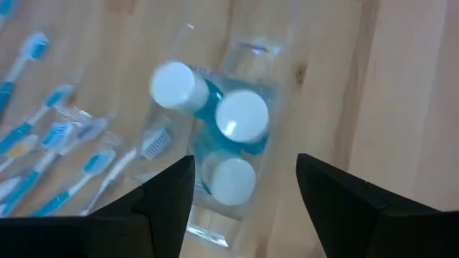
**Question:** The small blue white-capped bottle at [182, 92]: still ahead of the fingertips after they advance 30 mm in the direction they face?
A: Yes B: No
**Answer:** B

**Question:** The blue-and-white toothbrush at [36, 43]: still ahead of the fingertips after they advance 80 mm in the direction they face?
A: No B: Yes
**Answer:** B

**Question:** Is the blue-and-white toothbrush at [36, 43] sitting left or right of the fingertips?
A: left B: right
**Answer:** A

**Question:** How much should the hand move in the plane normal to the approach direction to point right at the small blue white-capped bottle at [182, 92]?
A: right: 33 mm, up: 31 mm B: right: 33 mm, down: 31 mm C: left: 33 mm, up: 31 mm D: left: 33 mm, down: 31 mm
**Answer:** C

